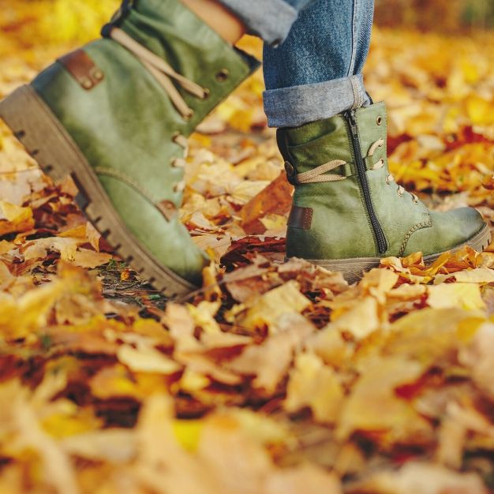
Question: Is it more than 260 cm from the camera to the green leather boot near x=361, y=199?
Answer: no

Question: Between the boot outsole edge near x=370, y=263 and the rolled jean cuff near x=313, y=101, how far is it?
Answer: 24 cm

Question: How much farther off is the rolled jean cuff near x=313, y=101 than point x=252, y=378?
Answer: 24 cm

Question: Is the boot outsole edge near x=370, y=263 more remote from the camera than point x=11, y=372?
Answer: yes

